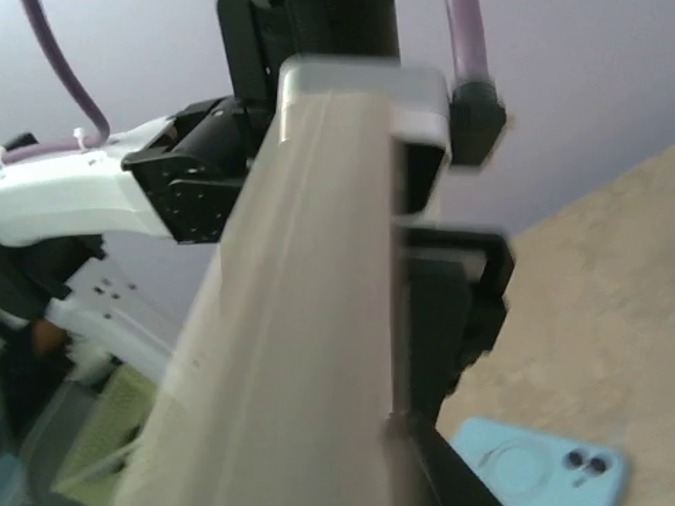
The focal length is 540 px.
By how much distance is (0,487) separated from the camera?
1.210m

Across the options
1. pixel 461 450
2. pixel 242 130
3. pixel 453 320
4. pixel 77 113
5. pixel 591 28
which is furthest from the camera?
pixel 77 113

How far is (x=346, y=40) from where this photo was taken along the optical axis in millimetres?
202

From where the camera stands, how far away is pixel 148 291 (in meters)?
0.842

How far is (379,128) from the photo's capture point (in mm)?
128

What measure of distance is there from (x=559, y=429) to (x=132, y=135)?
401 mm

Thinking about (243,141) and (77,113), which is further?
(77,113)

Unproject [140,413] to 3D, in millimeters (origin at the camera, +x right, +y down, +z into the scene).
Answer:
(-372, 303, 1000)

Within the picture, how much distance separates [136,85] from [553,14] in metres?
0.509

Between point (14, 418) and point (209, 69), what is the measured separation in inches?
131.39

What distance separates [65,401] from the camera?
104.3 cm

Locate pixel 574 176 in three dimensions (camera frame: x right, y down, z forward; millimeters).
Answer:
(308, -100, 708)

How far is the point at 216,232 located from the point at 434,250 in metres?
0.133

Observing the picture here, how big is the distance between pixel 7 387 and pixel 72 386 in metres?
2.666

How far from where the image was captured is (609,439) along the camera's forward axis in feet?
1.369

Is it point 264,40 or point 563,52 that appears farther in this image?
point 563,52

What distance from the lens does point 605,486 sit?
15.01 inches

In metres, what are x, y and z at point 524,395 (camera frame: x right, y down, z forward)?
(0.173, 0.132, 0.500)

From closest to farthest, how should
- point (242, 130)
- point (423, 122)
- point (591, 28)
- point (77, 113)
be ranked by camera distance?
1. point (423, 122)
2. point (242, 130)
3. point (591, 28)
4. point (77, 113)

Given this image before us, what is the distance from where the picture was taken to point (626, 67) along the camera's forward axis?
64.0cm

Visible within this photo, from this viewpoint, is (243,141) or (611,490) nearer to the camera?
(243,141)

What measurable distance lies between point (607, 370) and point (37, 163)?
18.58 inches

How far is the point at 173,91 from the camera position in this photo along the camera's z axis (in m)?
0.676
